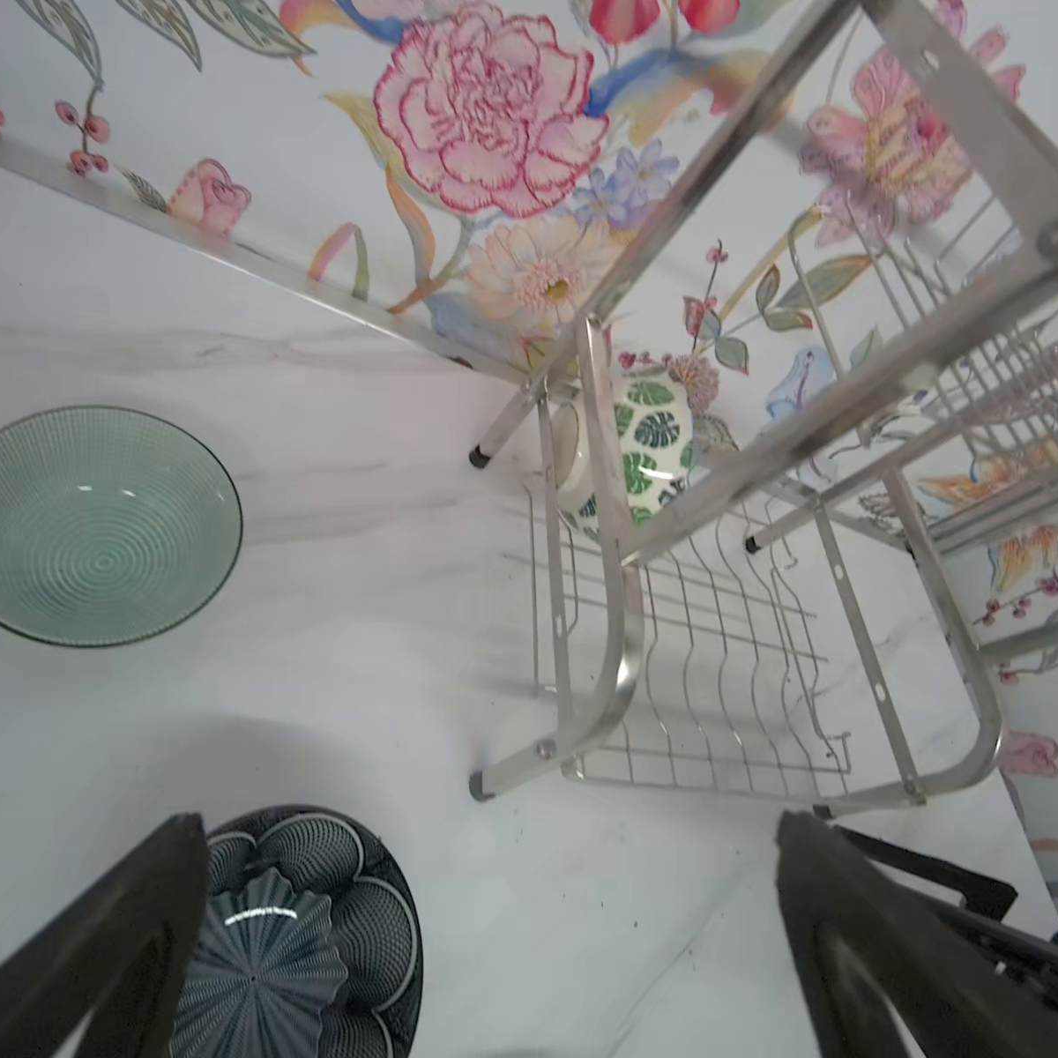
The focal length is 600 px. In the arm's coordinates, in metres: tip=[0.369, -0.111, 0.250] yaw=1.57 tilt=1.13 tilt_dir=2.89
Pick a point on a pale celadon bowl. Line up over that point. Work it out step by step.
Pale celadon bowl: pixel (89, 527)
Going straight down, the gripper lands at: (246, 922)
Offset right in the picture ≈ -0.111 m
Offset up in the picture ≈ 0.155 m
Picture right, in the arm's axes = (cos(yaw), sin(yaw)) = (cos(1.57), sin(1.57)) = (0.001, 1.000)
Picture up, in the arm's axes = (-sin(yaw), cos(yaw)) = (-1.000, 0.001)
Move = offset right * picture right + offset up * picture up = -0.111 * (0.001, 1.000) + 0.155 * (-1.000, 0.001) = (-0.155, -0.111) m
Target = tip + move = (0.369, -0.111) + (-0.155, -0.111) = (0.214, -0.222) m
Length of the move = sqrt((-0.155)^2 + (-0.111)^2) = 0.191 m
Already lined up (within 0.02 m)? 0.191 >= 0.02, so no
